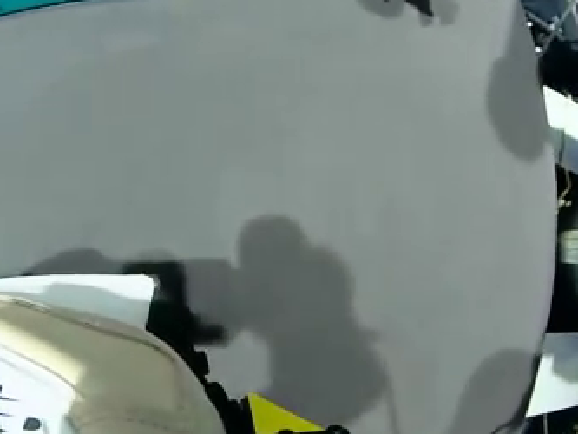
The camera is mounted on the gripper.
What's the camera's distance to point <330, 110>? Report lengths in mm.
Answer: Depth: 421 mm.
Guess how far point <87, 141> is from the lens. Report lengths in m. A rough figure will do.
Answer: That's 0.37 m.
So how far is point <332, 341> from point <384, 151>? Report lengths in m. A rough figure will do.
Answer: It comes to 0.23 m.
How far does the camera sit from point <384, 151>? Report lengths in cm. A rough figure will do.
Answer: Roughly 43 cm.
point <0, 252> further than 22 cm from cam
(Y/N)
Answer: Y
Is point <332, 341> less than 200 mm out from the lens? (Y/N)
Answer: N
